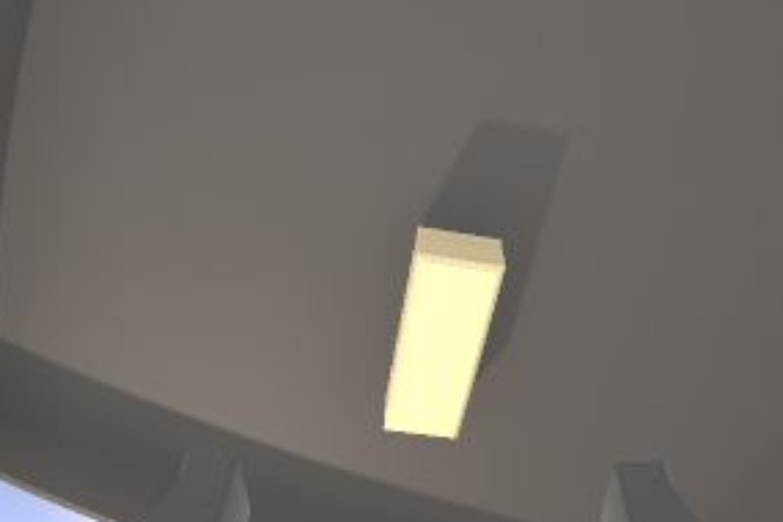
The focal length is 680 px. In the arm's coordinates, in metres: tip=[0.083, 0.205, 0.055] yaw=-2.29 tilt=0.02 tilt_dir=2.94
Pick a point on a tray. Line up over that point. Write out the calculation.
Tray: pixel (523, 72)
Going straight down, the gripper lands at: (426, 333)
Gap right in the image ≈ 0.023 m
Gap up in the image ≈ 0.067 m
Image right, in the arm's axes = (cos(yaw), sin(yaw)) = (cos(-2.29), sin(-2.29)) = (-0.659, -0.752)
Image up, in the arm's axes = (-sin(yaw), cos(yaw)) = (0.752, -0.659)
Move = gap right × image right + gap up × image up = 0.023 × (-0.659, -0.752) + 0.067 × (0.752, -0.659) = (0.035, -0.061) m
Goal = tip + move = (0.083, 0.205) + (0.035, -0.061) = (0.118, 0.144) m
Distance to move = √(0.035² + (-0.061)²) = 0.070 m
Already lined up (within 0.02 m)? 0.070 ≥ 0.02, so no
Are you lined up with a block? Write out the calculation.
Block: pixel (443, 331)
Going straight down, the gripper lands at: (426, 333)
Gap right in the image ≈ 0.004 m
Gap up in the image ≈ 0.001 m
Image right, in the arm's axes = (cos(yaw), sin(yaw)) = (cos(-2.29), sin(-2.29)) = (-0.659, -0.752)
Image up, in the arm's axes = (-sin(yaw), cos(yaw)) = (0.752, -0.659)
Move = gap right × image right + gap up × image up = 0.004 × (-0.659, -0.752) + 0.001 × (0.752, -0.659) = (-0.002, -0.004) m
Goal = tip + move = (0.083, 0.205) + (-0.002, -0.004) = (0.081, 0.201) m
Distance to move = √((-0.002)² + (-0.004)²) = 0.004 m
Lined up (within 0.02 m)? 0.004 < 0.02, so yes
